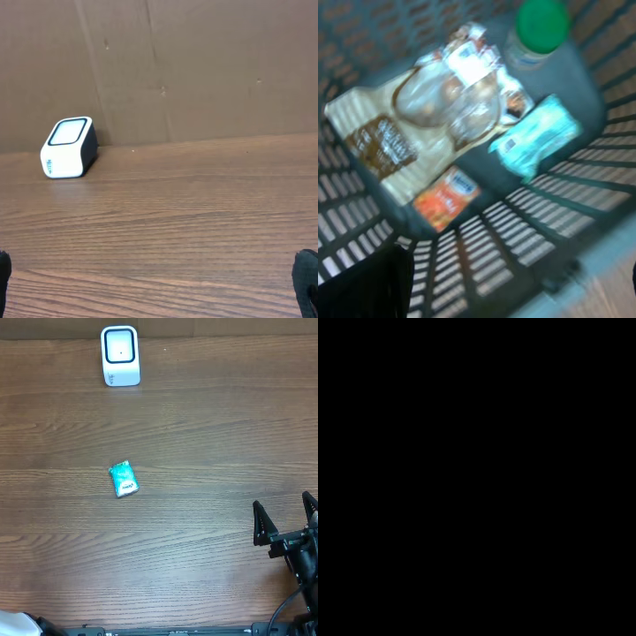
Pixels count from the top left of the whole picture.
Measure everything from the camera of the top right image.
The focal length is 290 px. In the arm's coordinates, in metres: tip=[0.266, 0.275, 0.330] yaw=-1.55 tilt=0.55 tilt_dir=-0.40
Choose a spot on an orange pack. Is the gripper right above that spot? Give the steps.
Orange pack: pixel (446, 196)
Where the gripper would land: (464, 193)
Gap right in the image ≈ -0.023 m
Gap up in the image ≈ -0.005 m
Image right, in the arm's axes = (cos(yaw), sin(yaw)) = (cos(-1.55), sin(-1.55)) = (0.021, -1.000)
Image up, in the arm's axes = (-sin(yaw), cos(yaw)) = (1.000, 0.021)
Move = gap right × image right + gap up × image up = -0.023 × (0.021, -1.000) + (-0.005) × (1.000, 0.021) = (-0.005, 0.023) m
Target = tip + move = (0.266, 0.275) + (-0.005, 0.023) = (0.261, 0.298) m
Length of the move = √((-0.005)² + 0.023²) = 0.024 m
Lined up (within 0.02 m)? 0.024 ≥ 0.02, so no
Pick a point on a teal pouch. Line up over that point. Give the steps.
Teal pouch: pixel (537, 136)
Where the gripper would land: (464, 193)
Gap right in the image ≈ 0.099 m
Gap up in the image ≈ 0.079 m
Image right, in the arm's axes = (cos(yaw), sin(yaw)) = (cos(-1.55), sin(-1.55)) = (0.021, -1.000)
Image up, in the arm's axes = (-sin(yaw), cos(yaw)) = (1.000, 0.021)
Move = gap right × image right + gap up × image up = 0.099 × (0.021, -1.000) + 0.079 × (1.000, 0.021) = (0.081, -0.097) m
Target = tip + move = (0.266, 0.275) + (0.081, -0.097) = (0.347, 0.178) m
Length of the move = √(0.081² + (-0.097)²) = 0.126 m
Lined up to begin with (within 0.02 m)? 0.126 ≥ 0.02, so no
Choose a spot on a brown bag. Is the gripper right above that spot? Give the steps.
Brown bag: pixel (382, 146)
Where the gripper would land: (464, 193)
Gap right in the image ≈ -0.102 m
Gap up in the image ≈ 0.058 m
Image right, in the arm's axes = (cos(yaw), sin(yaw)) = (cos(-1.55), sin(-1.55)) = (0.021, -1.000)
Image up, in the arm's axes = (-sin(yaw), cos(yaw)) = (1.000, 0.021)
Move = gap right × image right + gap up × image up = -0.102 × (0.021, -1.000) + 0.058 × (1.000, 0.021) = (0.056, 0.103) m
Target = tip + move = (0.266, 0.275) + (0.056, 0.103) = (0.322, 0.378) m
Length of the move = √(0.056² + 0.103²) = 0.117 m
Lined up (within 0.02 m)? 0.117 ≥ 0.02, so no
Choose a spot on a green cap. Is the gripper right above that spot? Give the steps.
Green cap: pixel (541, 22)
Where the gripper would land: (464, 193)
Gap right in the image ≈ 0.083 m
Gap up in the image ≈ 0.211 m
Image right, in the arm's axes = (cos(yaw), sin(yaw)) = (cos(-1.55), sin(-1.55)) = (0.021, -1.000)
Image up, in the arm's axes = (-sin(yaw), cos(yaw)) = (1.000, 0.021)
Move = gap right × image right + gap up × image up = 0.083 × (0.021, -1.000) + 0.211 × (1.000, 0.021) = (0.213, -0.079) m
Target = tip + move = (0.266, 0.275) + (0.213, -0.079) = (0.479, 0.196) m
Length of the move = √(0.213² + (-0.079)²) = 0.227 m
Lined up (within 0.02 m)? 0.227 ≥ 0.02, so no
